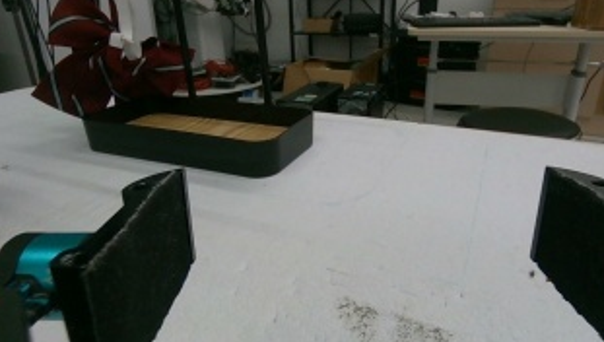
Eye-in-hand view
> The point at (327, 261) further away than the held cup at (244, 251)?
can't see any held cup
> Give the pixel coordinates of any counter.
(449, 234)
> What is the direct line distance between the point at (109, 171) and the tray at (199, 140)? Give it in metres. A rough figure will do.
0.08
> How far is the point at (249, 183) from where the picture was taken? Give it in metres. A rough figure will do.
0.32
